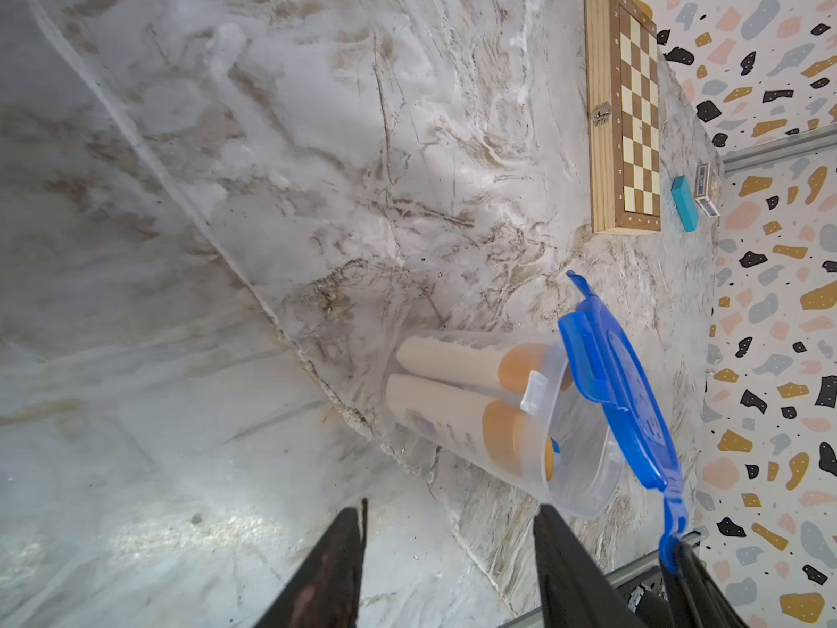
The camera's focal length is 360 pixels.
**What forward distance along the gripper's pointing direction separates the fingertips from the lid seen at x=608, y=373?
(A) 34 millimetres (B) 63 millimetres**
B

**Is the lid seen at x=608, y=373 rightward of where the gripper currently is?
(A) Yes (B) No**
A

